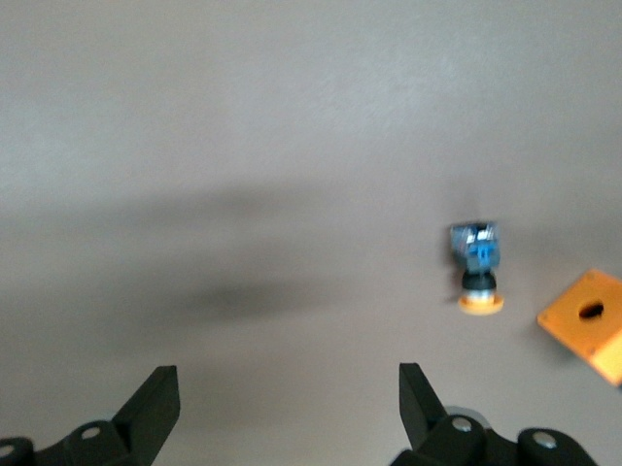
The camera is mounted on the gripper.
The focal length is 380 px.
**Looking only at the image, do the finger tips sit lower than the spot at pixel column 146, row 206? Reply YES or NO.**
YES

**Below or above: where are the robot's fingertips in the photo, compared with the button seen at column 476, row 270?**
below

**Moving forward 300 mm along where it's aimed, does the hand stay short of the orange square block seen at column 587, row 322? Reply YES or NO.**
NO

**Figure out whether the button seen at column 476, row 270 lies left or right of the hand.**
right

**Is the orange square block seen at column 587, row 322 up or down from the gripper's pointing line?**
down

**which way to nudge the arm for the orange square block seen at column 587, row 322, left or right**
right

